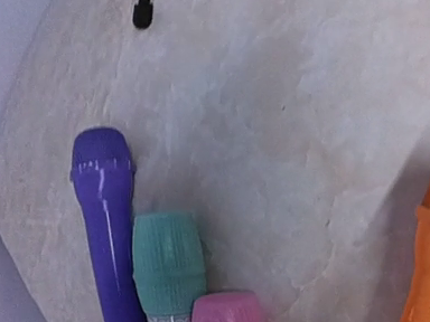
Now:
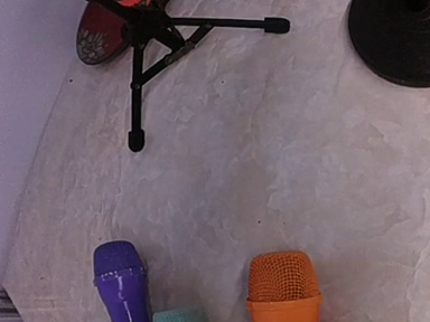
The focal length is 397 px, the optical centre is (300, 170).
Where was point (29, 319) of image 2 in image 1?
[4, 229]
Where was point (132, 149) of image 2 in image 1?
[137, 25]
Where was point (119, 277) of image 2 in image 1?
[100, 171]
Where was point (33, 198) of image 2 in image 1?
[21, 92]
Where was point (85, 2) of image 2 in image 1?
out of view
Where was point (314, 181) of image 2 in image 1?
[360, 62]
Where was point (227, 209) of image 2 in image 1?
[245, 93]
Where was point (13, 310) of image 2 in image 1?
out of view
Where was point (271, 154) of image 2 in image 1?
[308, 29]
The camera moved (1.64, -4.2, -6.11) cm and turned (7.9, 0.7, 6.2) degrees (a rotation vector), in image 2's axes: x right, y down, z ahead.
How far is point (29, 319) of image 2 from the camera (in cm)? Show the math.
Match in image 1: (4, 229)
Lens distortion: too large to triangulate
Depth by eye ~ 43.0 cm
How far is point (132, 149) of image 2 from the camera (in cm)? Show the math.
Match in image 1: (137, 25)
Lens distortion: too large to triangulate
Depth by eye ~ 36.4 cm
